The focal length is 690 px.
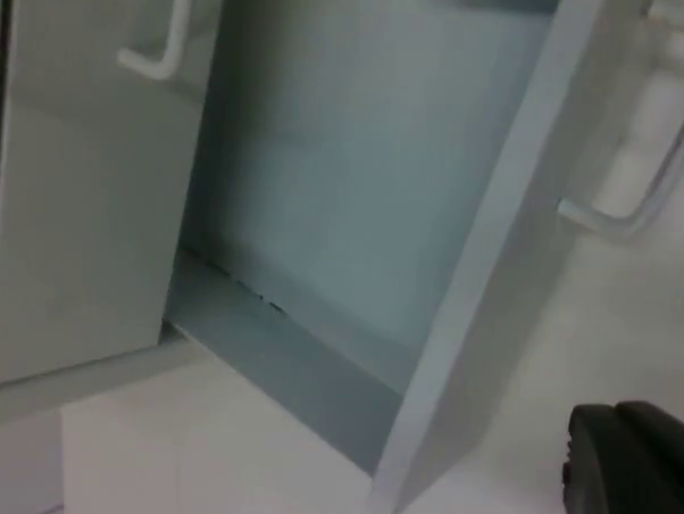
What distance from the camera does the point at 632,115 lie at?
256 millimetres

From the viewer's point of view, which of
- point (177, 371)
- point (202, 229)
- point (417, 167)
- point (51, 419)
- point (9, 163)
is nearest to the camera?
point (9, 163)

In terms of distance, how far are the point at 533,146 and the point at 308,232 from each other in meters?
0.166

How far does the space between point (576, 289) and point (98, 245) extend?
0.186 m

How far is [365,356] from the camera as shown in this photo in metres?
0.345

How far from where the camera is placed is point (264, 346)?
32.8cm

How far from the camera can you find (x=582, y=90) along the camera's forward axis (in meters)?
0.203

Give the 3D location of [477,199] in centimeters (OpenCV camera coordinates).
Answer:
(5.9, -2.5, 30.1)

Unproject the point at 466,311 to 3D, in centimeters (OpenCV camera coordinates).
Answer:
(3.9, 1.7, 21.8)

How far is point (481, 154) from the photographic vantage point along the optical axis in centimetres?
29.7

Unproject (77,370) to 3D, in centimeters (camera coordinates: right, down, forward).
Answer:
(-10.7, 4.6, 28.5)

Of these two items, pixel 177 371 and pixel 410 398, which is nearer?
pixel 410 398

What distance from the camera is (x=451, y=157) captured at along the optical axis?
305 millimetres

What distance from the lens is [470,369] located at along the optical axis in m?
0.247

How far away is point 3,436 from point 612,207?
50.3 cm

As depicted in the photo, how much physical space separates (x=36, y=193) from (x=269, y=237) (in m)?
0.140

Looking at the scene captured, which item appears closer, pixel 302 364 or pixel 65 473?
pixel 302 364

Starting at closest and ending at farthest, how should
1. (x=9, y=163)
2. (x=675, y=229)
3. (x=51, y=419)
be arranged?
1. (x=9, y=163)
2. (x=675, y=229)
3. (x=51, y=419)

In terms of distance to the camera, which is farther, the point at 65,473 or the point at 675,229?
the point at 65,473

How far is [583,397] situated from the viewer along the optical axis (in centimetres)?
28.0

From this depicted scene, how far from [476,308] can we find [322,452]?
20.0cm

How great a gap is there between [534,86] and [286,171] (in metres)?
0.172

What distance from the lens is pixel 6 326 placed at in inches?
9.87
